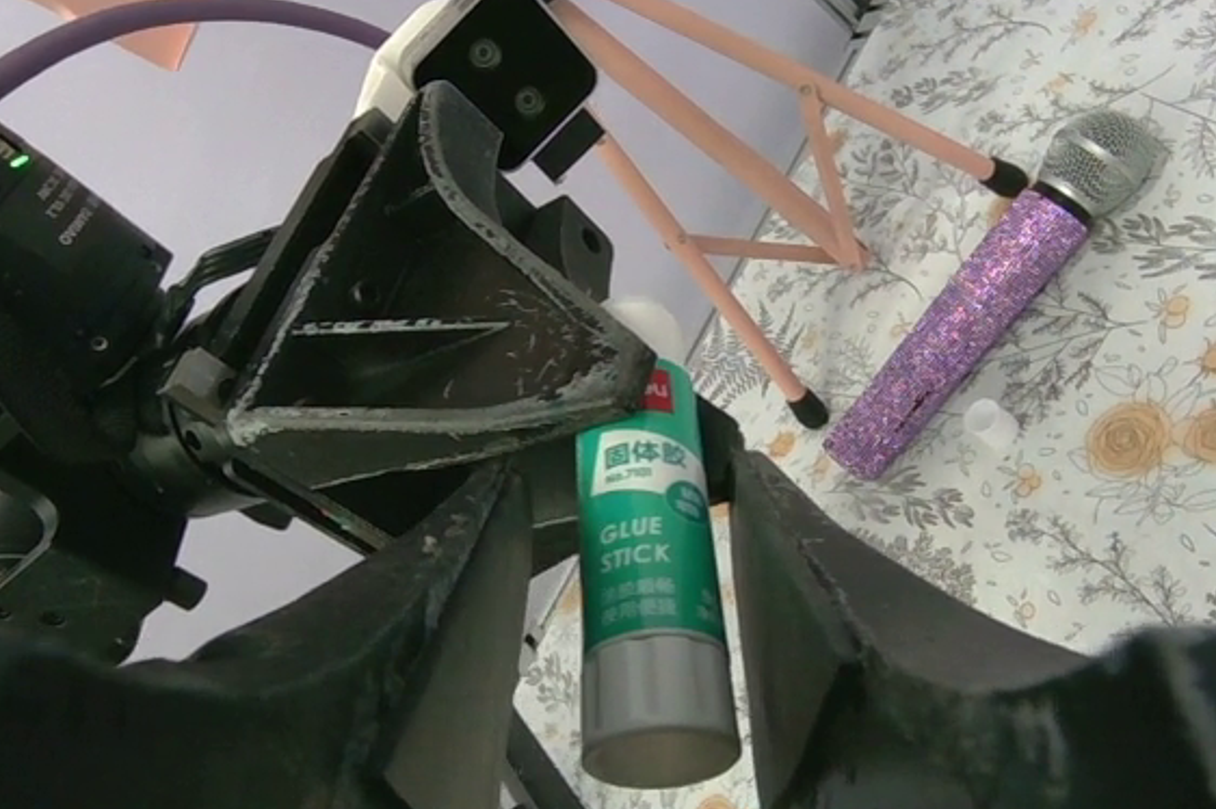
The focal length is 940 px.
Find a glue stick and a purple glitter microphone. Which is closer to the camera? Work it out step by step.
Glue stick: pixel (658, 710), depth ≈ 11.1 cm
Purple glitter microphone: pixel (1104, 158), depth ≈ 47.5 cm
Compare the depths: 11.1 < 47.5
Closer: glue stick
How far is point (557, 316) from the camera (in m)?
0.153
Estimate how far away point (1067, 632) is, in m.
0.414
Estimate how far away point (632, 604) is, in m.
0.120
